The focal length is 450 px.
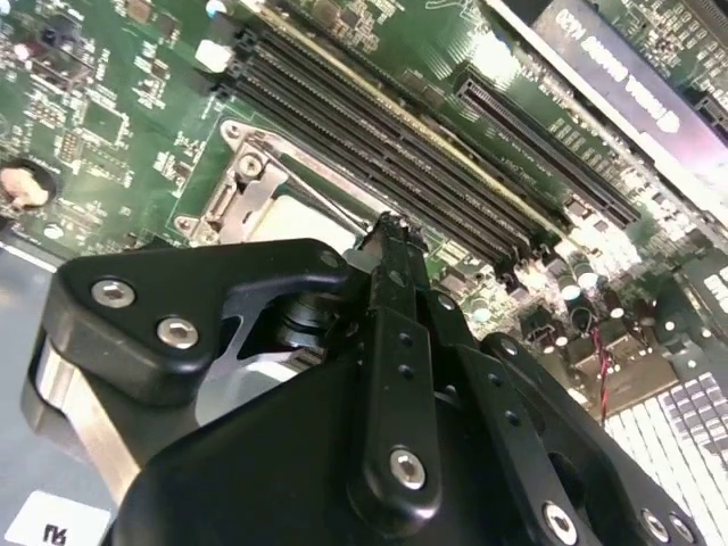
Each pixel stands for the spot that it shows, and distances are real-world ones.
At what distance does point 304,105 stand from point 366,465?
13.7 centimetres

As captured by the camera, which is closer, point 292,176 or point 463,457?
point 463,457

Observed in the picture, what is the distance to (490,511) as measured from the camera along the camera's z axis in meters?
0.069

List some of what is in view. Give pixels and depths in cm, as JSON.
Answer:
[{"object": "cpu", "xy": [298, 222], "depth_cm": 19.2}]

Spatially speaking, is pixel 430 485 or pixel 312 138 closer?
pixel 430 485

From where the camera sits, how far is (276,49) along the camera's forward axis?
0.500ft

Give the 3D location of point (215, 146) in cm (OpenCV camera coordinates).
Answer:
(-5.9, -5.0, 18.1)

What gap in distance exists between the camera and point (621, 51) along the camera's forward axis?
84 millimetres

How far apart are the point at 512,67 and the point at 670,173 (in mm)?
74

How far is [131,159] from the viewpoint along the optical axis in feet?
0.621

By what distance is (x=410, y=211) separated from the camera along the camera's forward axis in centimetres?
19.1

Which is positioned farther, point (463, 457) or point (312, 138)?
point (312, 138)

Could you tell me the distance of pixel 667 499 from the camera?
8.4 centimetres

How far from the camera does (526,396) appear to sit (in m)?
0.104

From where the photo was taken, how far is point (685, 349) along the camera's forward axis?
7.59 inches

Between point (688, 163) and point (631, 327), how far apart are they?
0.135 m

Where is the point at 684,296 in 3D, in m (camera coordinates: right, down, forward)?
(0.141, 0.011, 0.195)

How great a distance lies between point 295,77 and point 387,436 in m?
0.135
